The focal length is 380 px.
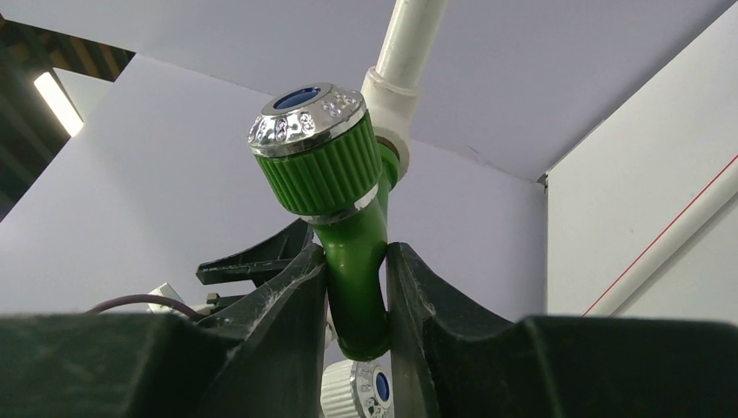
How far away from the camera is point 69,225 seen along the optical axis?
24.49 inches

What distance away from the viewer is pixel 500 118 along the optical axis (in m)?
0.753

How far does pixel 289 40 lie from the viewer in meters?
0.710

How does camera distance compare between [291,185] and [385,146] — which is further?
[385,146]

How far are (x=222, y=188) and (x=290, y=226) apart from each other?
1.289 feet

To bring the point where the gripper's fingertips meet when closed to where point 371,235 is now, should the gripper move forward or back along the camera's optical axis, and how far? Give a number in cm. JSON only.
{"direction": "back", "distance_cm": 2.9}

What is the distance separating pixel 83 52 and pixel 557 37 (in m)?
2.921

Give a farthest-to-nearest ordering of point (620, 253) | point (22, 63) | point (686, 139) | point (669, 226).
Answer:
point (22, 63) → point (620, 253) → point (686, 139) → point (669, 226)

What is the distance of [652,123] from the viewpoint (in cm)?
54.9

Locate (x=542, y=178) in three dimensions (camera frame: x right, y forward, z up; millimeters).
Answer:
(409, 866, 65)

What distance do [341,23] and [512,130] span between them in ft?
1.302

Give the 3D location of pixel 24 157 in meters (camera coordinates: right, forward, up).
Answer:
(-1.955, 2.127, 0.286)

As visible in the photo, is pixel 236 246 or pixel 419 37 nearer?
pixel 419 37

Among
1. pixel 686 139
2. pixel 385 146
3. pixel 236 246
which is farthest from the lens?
pixel 236 246

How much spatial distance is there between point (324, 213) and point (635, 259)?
1.687 ft

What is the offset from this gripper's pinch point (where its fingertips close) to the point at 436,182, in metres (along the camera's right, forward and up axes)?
(0.156, 0.672, 0.072)

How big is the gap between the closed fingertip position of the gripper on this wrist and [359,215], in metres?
0.038

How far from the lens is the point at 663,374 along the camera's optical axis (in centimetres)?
3.1

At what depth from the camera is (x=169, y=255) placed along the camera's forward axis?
2.068 ft

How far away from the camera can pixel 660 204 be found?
1.585ft

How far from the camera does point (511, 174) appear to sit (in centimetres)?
88.3

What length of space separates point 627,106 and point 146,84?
929 mm

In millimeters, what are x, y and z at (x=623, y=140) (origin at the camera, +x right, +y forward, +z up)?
(416, 601, 107)

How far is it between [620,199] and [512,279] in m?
0.257

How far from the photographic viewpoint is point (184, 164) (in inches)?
28.52

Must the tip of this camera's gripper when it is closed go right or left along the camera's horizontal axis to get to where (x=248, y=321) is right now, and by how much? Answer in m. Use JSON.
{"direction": "left", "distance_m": 0.020}

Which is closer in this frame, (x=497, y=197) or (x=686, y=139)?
(x=686, y=139)
